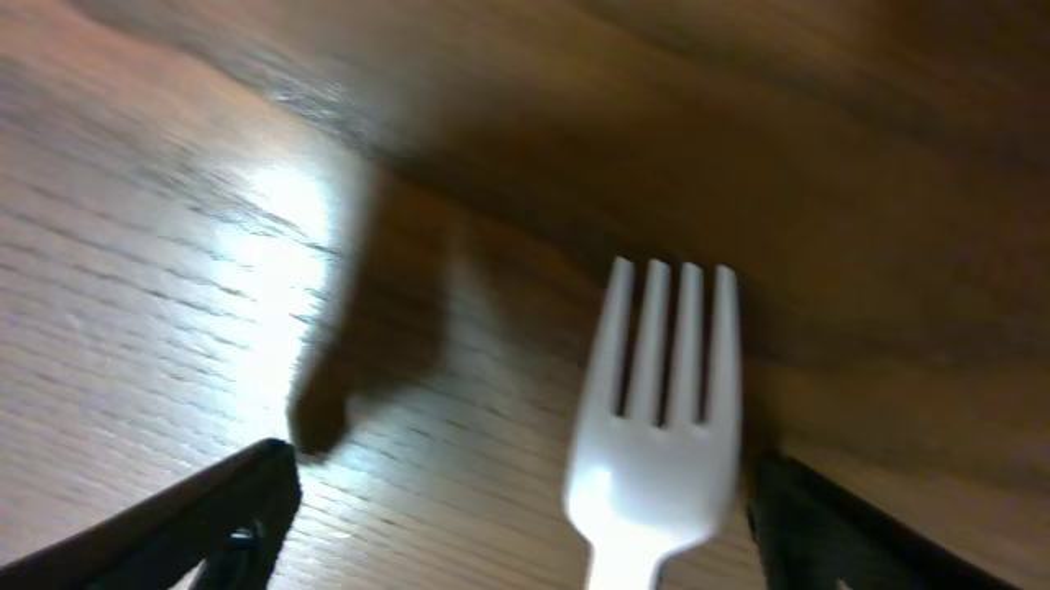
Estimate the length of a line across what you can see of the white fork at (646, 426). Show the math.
Physical span ≈ 2.5 cm
Edges: (578, 420), (738, 436)
Apparent span = √((738 − 578)² + (436 − 420)²) = 161 px
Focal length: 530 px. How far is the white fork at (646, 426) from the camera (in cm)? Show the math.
Distance = focal length × physical span ÷ apparent span = 530 × 2.5 ÷ 161 = 8.2 cm
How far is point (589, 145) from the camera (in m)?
0.075
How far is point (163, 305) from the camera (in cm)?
8.9
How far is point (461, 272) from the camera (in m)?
0.083
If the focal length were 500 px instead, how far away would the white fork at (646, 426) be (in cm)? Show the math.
Distance = focal length × physical span ÷ apparent span = 500 × 2.5 ÷ 161 = 7.8 cm
